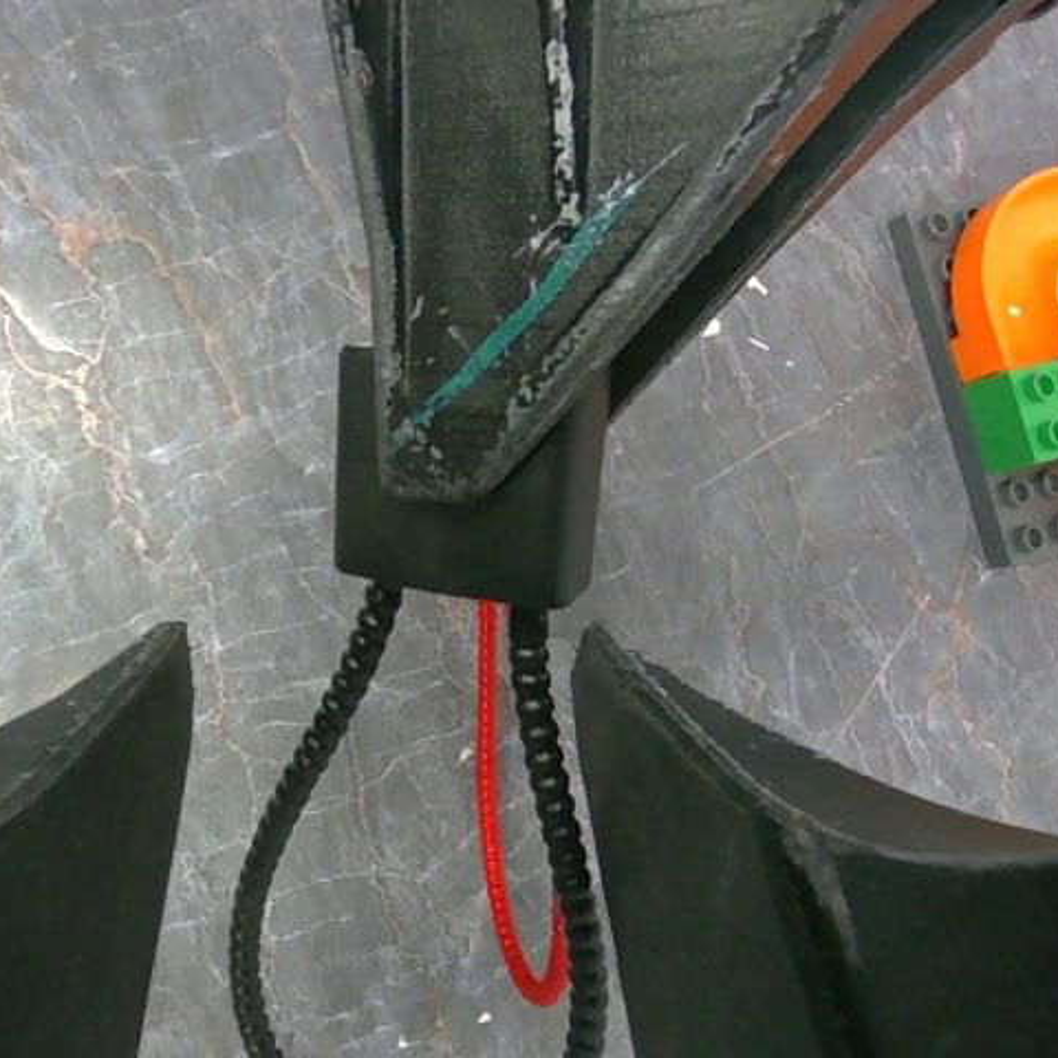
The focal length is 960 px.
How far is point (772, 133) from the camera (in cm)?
8.6
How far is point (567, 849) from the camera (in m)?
0.126
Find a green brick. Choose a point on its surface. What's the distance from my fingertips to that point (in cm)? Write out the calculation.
Where the fingertips would meet: at (384, 639), depth: about 15.0 cm
Green brick: at (1039, 419), depth: about 30.4 cm
Ahead = object depth - fingertip depth = 30.4 - 15.0 = 15.4 cm
Right of the fingertips: about 20.9 cm
Down from the fingertips: about -5.3 cm
Total distance = sqrt(ahead^2 + right^2 + down^2) = sqrt(15.4^2 + 20.9^2 + (-5.3)^2) = 26.5 cm
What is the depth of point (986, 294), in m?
0.308
